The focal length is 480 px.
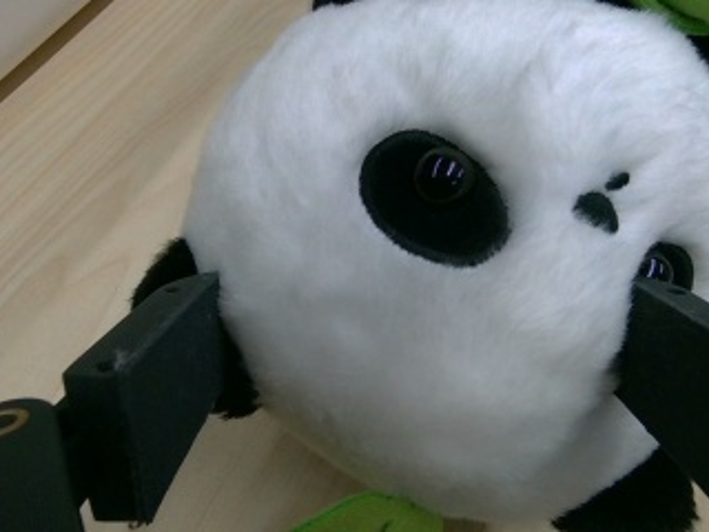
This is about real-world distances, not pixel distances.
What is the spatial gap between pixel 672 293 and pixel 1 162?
23.4 centimetres

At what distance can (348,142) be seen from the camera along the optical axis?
7.5 centimetres

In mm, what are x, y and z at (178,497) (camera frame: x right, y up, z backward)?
(-52, -69, -144)

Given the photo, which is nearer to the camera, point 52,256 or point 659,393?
point 659,393

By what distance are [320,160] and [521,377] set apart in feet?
0.147

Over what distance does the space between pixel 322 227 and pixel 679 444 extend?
0.062 metres

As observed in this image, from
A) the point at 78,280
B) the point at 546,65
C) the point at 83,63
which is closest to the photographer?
the point at 546,65

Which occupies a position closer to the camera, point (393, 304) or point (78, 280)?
point (393, 304)

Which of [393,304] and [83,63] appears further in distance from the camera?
[83,63]

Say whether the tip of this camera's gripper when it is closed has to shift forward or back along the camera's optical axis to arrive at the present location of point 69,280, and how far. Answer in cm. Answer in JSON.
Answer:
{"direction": "forward", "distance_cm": 6.3}

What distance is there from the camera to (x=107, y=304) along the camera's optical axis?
0.171 meters

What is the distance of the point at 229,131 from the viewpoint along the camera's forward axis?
0.084 m

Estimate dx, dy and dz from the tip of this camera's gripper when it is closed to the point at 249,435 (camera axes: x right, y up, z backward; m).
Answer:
(-0.048, -0.047, -0.041)

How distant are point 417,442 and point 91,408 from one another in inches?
1.81

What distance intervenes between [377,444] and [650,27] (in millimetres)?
80

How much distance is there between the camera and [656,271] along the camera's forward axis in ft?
0.257

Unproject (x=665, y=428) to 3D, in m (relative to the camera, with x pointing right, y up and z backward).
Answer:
(0.047, -0.024, -0.070)

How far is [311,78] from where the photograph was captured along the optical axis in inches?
3.10

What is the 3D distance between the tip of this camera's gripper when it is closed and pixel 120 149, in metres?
0.154

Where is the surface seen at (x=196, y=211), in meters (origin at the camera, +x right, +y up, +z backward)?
(-0.029, 0.010, -0.088)

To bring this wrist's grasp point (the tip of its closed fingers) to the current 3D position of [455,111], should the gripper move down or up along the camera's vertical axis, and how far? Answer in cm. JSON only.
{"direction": "up", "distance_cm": 3.0}

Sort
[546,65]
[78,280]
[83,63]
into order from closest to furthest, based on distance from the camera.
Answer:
1. [546,65]
2. [78,280]
3. [83,63]

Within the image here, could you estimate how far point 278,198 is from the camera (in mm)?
77

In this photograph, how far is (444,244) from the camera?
0.071 m

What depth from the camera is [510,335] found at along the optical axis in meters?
0.069

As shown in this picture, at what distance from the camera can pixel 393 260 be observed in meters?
0.071
